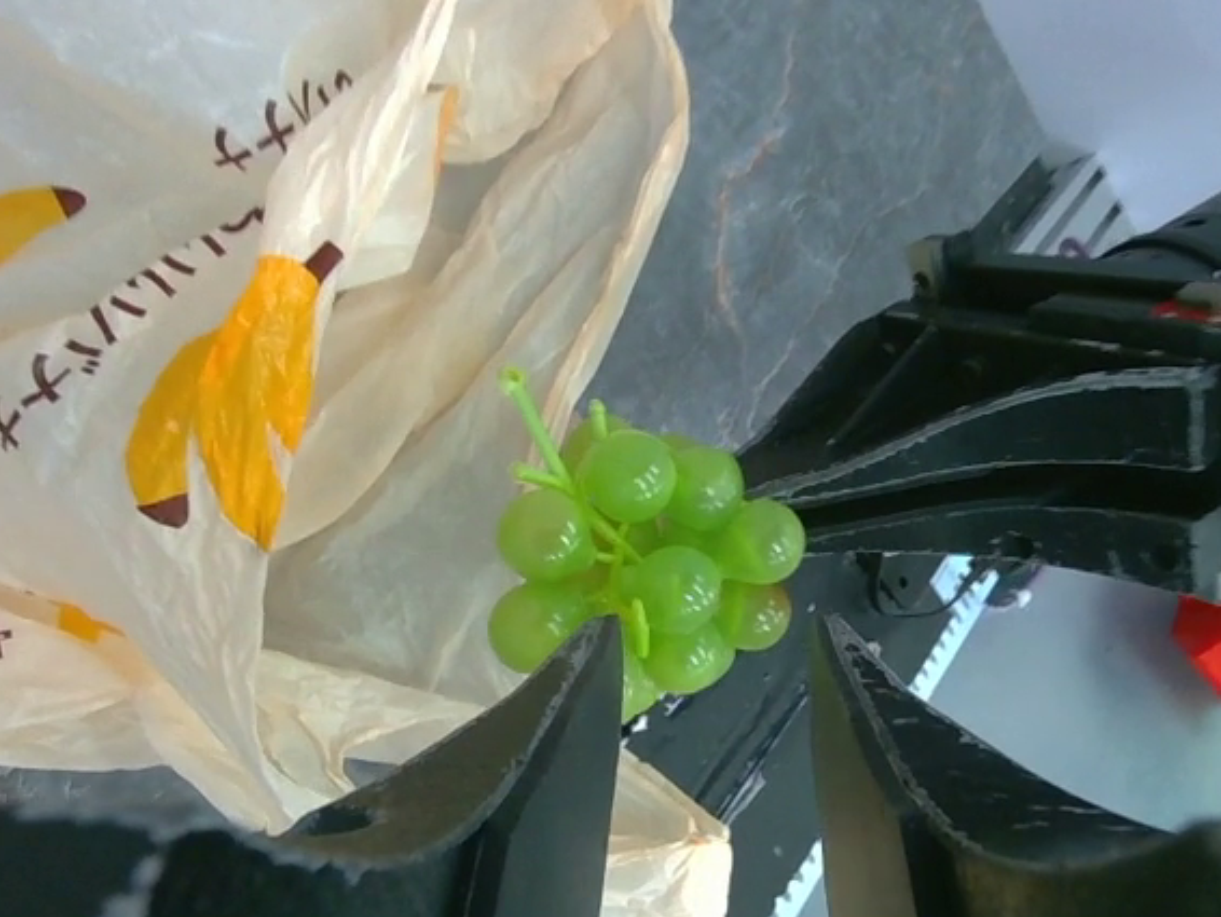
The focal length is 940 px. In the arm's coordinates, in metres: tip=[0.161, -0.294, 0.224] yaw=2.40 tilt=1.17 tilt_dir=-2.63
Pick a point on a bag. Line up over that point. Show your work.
Bag: pixel (195, 247)
Going straight down, the gripper lands at: (378, 665)
Offset right in the image ≈ -0.070 m
Offset up in the image ≈ 0.077 m
Image right, in the arm's axes = (cos(yaw), sin(yaw)) = (cos(2.40), sin(2.40)) = (-0.737, 0.675)
Image up, in the arm's axes = (-sin(yaw), cos(yaw)) = (-0.675, -0.737)
Move = offset right × image right + offset up × image up = -0.070 × (-0.737, 0.675) + 0.077 × (-0.675, -0.737) = (0.000, -0.104) m
Goal = tip + move = (0.161, -0.294) + (0.000, -0.104) = (0.161, -0.398) m
Length of the move = √(0.000² + (-0.104)²) = 0.104 m
Lined up before the move (within 0.02 m)? 0.104 ≥ 0.02, so no
